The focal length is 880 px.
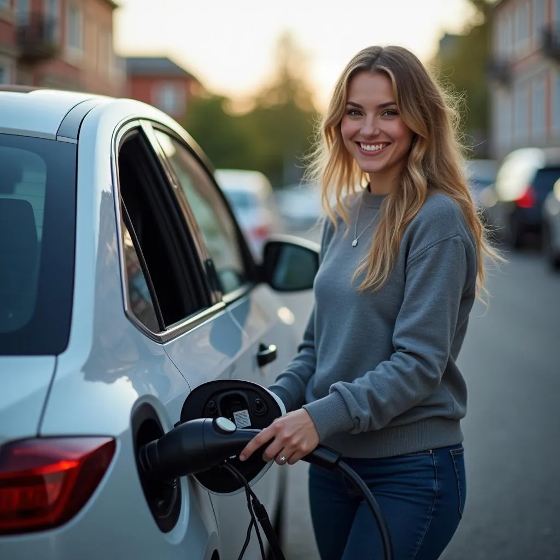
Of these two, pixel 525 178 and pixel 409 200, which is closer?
pixel 409 200

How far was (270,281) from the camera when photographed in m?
3.79

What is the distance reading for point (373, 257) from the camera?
87.4 inches

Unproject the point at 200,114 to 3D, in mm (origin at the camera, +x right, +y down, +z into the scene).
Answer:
(-5360, -11258, 59531)

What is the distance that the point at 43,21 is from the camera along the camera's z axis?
9.62 m

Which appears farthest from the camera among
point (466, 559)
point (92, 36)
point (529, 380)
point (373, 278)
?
point (92, 36)

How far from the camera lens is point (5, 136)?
6.51 feet

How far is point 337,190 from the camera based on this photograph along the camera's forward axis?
268 centimetres

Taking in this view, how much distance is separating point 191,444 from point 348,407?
19.7 inches

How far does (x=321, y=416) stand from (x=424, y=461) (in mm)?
382

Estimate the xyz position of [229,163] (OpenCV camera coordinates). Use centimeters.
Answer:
(-349, -815, 6125)

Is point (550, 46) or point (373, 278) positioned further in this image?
point (550, 46)

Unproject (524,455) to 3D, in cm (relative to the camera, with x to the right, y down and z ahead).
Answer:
(150, 108, 537)

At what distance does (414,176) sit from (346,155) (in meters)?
0.45

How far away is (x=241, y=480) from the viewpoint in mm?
1830

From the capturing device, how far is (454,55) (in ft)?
186

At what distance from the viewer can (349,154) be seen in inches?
106

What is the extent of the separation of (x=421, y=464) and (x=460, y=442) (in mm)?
166

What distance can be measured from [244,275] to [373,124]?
4.87ft

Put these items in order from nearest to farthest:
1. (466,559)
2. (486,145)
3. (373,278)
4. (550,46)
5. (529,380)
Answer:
(373,278) < (466,559) < (529,380) < (550,46) < (486,145)

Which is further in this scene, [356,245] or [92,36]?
[92,36]

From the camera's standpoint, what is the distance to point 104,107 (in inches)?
85.3

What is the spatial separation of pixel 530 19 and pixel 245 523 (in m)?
39.7
